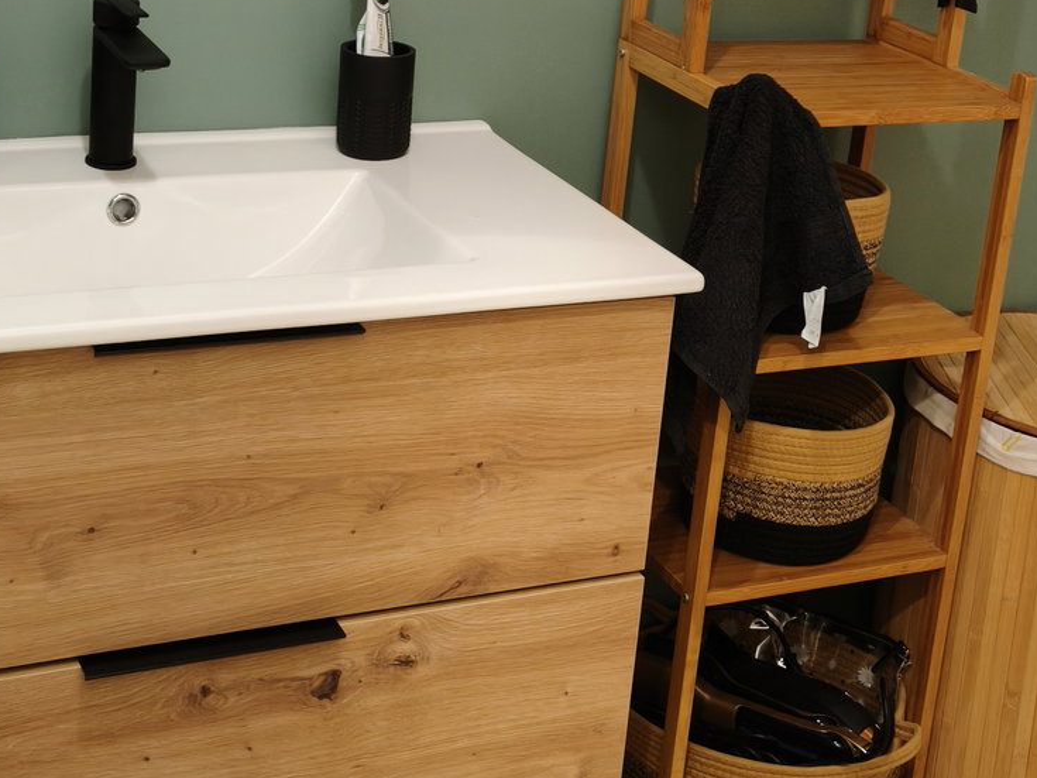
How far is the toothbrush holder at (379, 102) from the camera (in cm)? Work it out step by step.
Endpoints: (394, 43), (387, 160)
True size ≈ 11.4 cm
Size in the image = √((394 - 387)² + (160 - 43)²) = 117 px
Focal length ≈ 2000 px
Depth = focal length · true size / size in the image = 2000 · 11.4 / 117 = 194.9 cm
